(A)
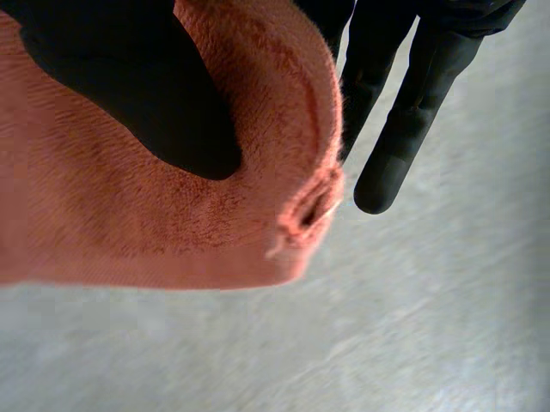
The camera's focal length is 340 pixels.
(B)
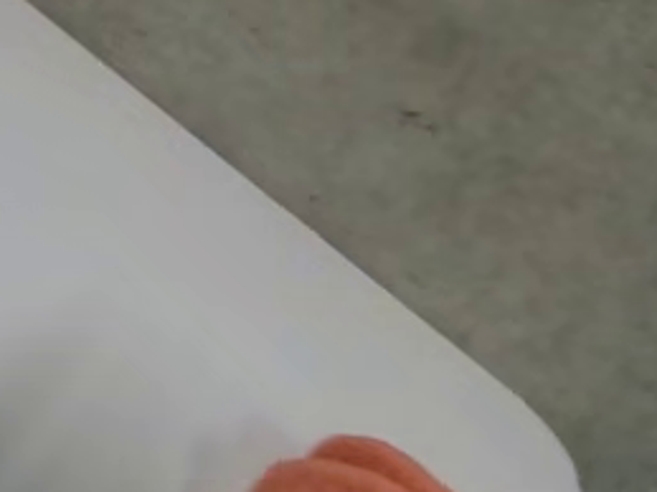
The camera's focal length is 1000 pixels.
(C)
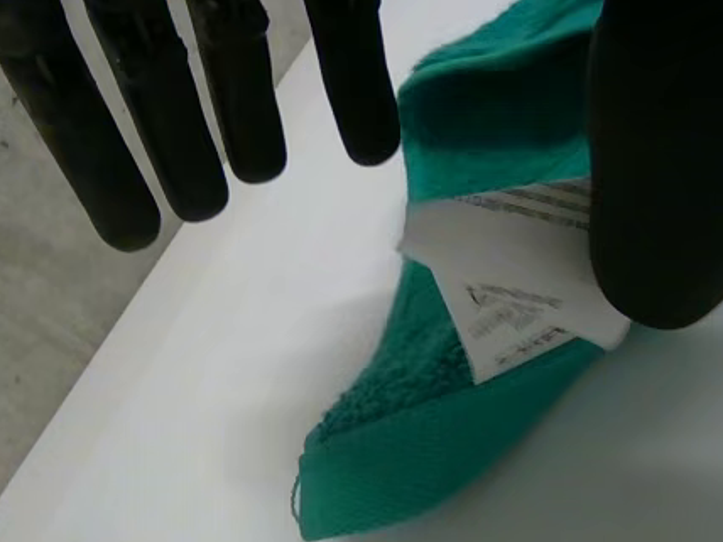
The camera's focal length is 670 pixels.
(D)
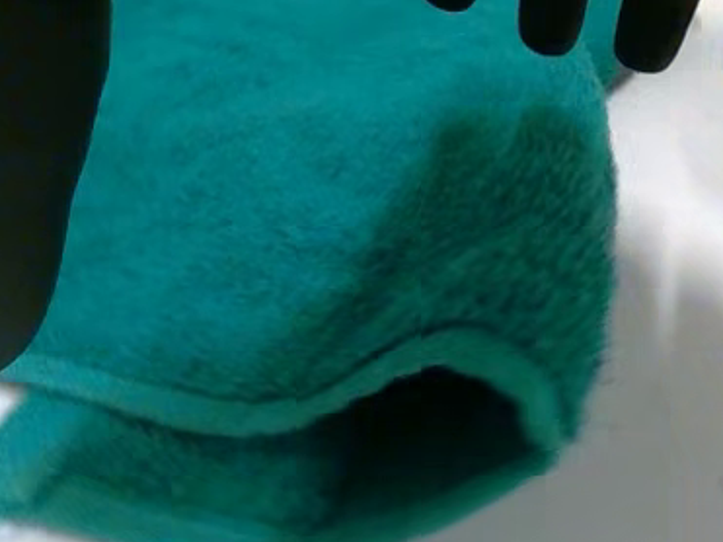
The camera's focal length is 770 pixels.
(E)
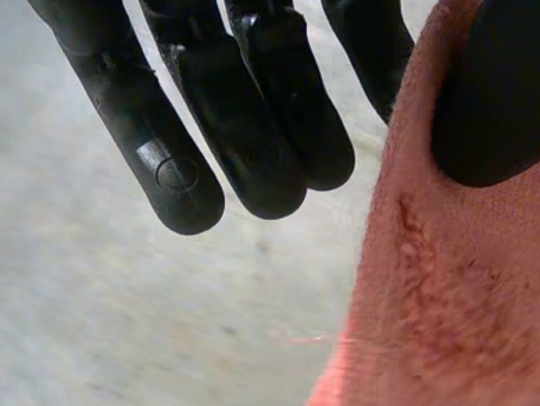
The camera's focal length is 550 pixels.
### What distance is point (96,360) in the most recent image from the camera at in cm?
67.9

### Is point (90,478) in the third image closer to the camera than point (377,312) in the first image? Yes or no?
Yes

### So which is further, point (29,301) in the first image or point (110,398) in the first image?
point (110,398) in the first image

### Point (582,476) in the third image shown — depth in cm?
12.2

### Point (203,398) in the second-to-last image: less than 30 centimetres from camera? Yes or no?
Yes

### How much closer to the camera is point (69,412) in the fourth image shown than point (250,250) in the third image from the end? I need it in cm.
20.8

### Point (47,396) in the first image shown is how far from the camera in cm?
60.3

